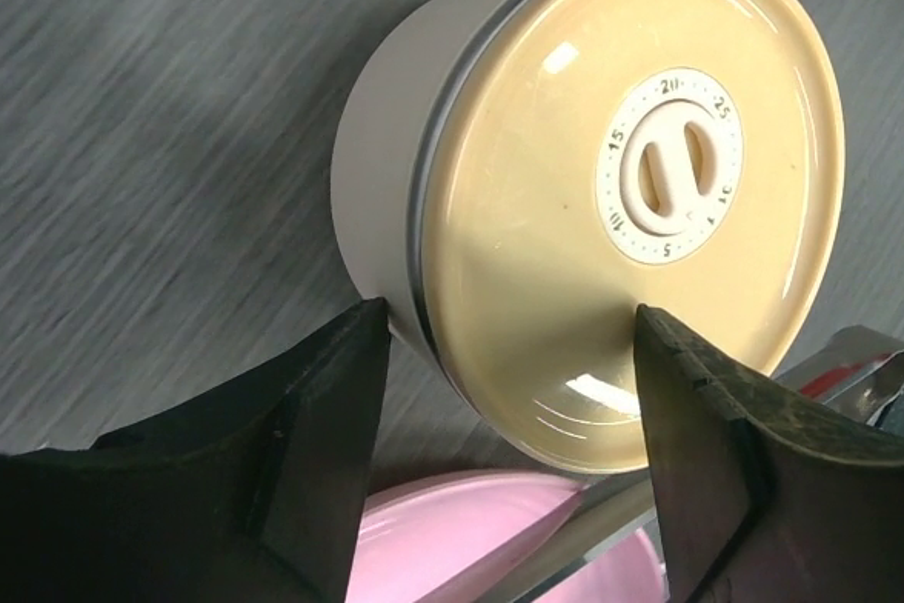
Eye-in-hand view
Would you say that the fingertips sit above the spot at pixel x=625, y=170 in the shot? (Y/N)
N

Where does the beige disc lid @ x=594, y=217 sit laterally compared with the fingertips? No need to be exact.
right: 2 cm

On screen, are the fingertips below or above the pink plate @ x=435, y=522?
above

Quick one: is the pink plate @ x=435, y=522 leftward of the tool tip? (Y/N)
Y

